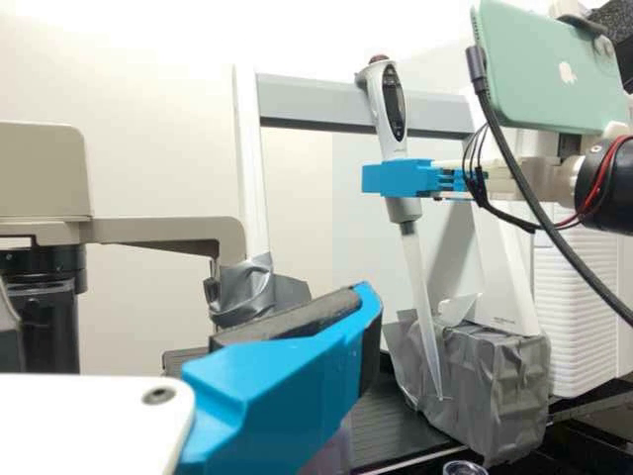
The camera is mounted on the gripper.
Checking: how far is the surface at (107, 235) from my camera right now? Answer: Approx. 33.6 cm
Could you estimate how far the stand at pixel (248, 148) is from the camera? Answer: Approx. 40.4 cm
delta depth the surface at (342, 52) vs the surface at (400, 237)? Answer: Approx. 51.9 cm
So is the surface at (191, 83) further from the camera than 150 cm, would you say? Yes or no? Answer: No
